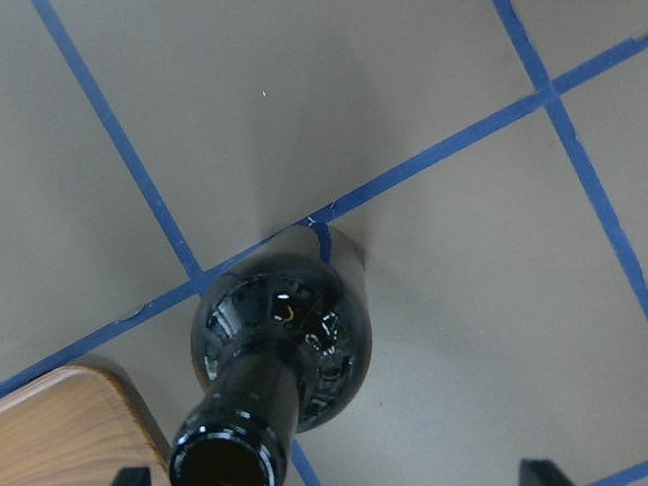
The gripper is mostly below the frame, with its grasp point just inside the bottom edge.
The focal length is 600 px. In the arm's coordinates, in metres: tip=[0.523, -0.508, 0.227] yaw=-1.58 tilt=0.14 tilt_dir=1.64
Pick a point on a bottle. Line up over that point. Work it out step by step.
Bottle: at (281, 323)
Going straight down, the gripper lands at: (344, 393)
Error right in the picture ≈ -0.021 m
Error up in the picture ≈ 0.029 m
Picture right, in the arm's axes = (cos(yaw), sin(yaw)) = (cos(-1.58), sin(-1.58)) = (-0.009, -1.000)
Picture up, in the arm's axes = (-sin(yaw), cos(yaw)) = (1.000, -0.009)
Move = error right · picture right + error up · picture up = -0.021 · (-0.009, -1.000) + 0.029 · (1.000, -0.009) = (0.029, 0.021) m
Goal = tip + move = (0.523, -0.508) + (0.029, 0.021) = (0.552, -0.487) m
Length of the move = √(0.029² + 0.021²) = 0.036 m
Lined up to begin with (within 0.02 m)? 0.036 ≥ 0.02, so no
